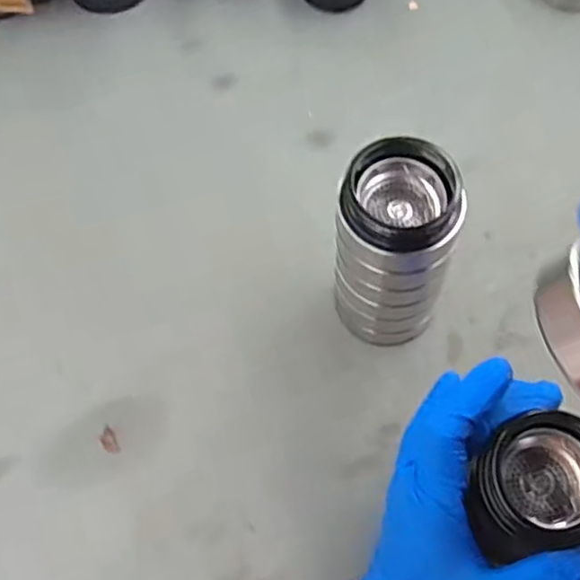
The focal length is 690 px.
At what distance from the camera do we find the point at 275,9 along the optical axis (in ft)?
1.810

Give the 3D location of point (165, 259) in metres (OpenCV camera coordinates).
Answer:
(-0.085, -0.020, 0.485)

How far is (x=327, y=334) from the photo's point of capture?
1.432ft

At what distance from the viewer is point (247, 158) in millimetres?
513

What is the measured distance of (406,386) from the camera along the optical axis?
1.360 ft

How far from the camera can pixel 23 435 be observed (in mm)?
414

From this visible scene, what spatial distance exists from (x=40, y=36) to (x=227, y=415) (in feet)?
1.121

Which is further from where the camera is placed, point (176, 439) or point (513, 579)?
point (176, 439)

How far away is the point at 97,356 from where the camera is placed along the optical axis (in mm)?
444

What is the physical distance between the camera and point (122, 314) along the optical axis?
463 millimetres

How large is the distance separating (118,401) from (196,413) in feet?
0.159

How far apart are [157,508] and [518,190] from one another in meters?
0.323

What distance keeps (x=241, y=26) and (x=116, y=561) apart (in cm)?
39.3

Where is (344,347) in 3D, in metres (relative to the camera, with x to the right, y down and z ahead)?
(0.035, 0.037, 0.430)

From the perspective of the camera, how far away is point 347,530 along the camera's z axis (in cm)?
38.7

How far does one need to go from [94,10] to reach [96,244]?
0.208 meters

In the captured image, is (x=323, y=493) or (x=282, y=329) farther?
(x=282, y=329)

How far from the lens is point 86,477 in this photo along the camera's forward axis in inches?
15.85

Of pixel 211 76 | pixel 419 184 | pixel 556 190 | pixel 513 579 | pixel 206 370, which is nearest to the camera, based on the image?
pixel 513 579

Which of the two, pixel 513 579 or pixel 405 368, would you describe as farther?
pixel 405 368

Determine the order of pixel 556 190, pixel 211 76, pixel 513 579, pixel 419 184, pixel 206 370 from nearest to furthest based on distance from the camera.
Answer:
pixel 513 579
pixel 419 184
pixel 206 370
pixel 556 190
pixel 211 76

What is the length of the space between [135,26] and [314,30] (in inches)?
5.52

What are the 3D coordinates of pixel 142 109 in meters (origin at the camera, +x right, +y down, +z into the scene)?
(-0.109, -0.134, 0.531)
